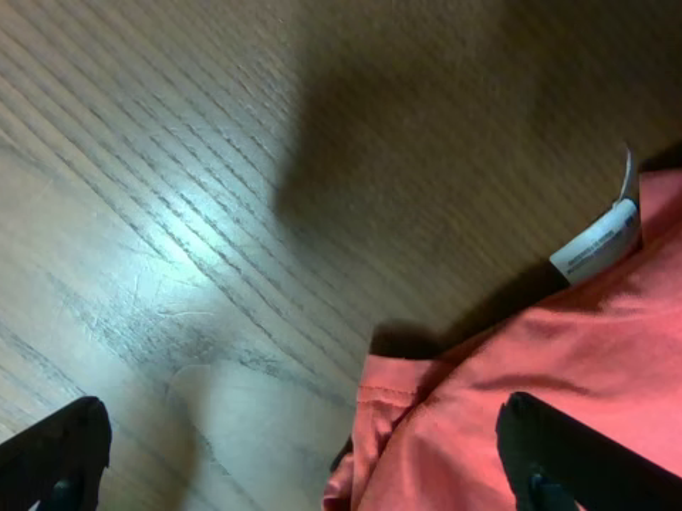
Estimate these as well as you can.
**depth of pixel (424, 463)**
18.4 cm.

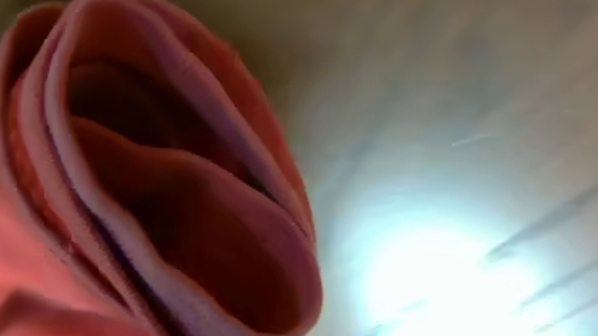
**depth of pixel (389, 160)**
18.5 cm.

